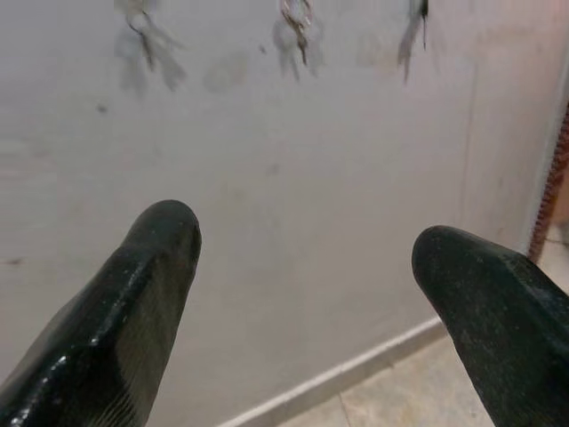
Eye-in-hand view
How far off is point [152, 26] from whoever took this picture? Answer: It's 475 mm away.
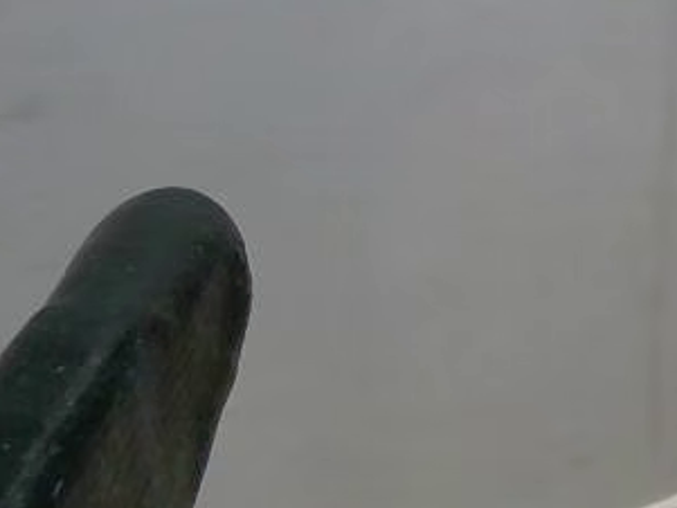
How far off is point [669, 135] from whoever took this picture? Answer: It's 754 mm away.
